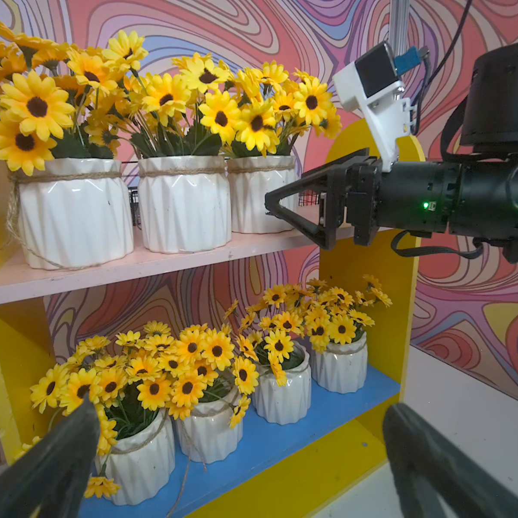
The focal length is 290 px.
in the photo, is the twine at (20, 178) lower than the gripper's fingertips No.
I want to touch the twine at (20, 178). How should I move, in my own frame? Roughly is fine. To get to the twine at (20, 178): 166 millimeters left, 37 millimeters up and 157 millimeters forward.
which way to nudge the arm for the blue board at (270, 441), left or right That's right.
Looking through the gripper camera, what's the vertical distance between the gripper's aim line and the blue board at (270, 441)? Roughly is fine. Estimate: 297 millimeters down.
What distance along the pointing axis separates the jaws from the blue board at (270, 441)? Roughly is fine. Approximately 179 millimeters.
